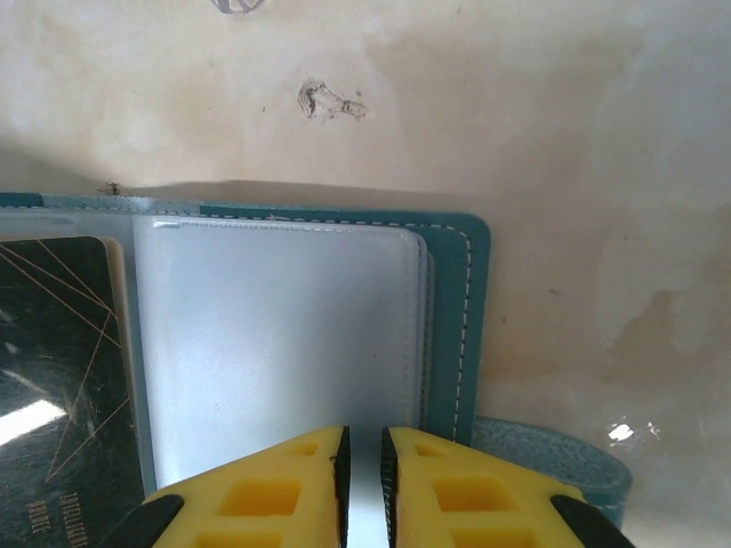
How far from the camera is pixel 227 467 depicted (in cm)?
7.2

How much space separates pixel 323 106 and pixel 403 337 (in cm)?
4.8

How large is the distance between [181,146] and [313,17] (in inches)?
1.53

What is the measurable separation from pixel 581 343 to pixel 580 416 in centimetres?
1.5

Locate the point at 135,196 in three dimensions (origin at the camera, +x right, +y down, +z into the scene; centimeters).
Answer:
(-5.2, -1.9, 10.2)

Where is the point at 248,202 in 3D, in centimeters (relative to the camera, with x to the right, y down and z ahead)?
(-2.5, -1.6, 9.6)

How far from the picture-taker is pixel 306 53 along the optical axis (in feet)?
0.284

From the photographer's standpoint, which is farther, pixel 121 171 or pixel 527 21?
pixel 121 171

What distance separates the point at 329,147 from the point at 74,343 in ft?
0.227

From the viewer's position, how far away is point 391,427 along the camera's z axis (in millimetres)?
92

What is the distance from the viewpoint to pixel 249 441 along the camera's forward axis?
101 millimetres

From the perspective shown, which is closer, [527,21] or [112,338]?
[527,21]

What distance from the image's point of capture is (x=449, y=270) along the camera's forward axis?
0.283 ft

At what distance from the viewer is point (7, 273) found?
9.1 cm

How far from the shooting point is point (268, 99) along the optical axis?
0.090m

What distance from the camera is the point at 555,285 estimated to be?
0.084 meters

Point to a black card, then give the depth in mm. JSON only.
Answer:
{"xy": [51, 378], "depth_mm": 97}
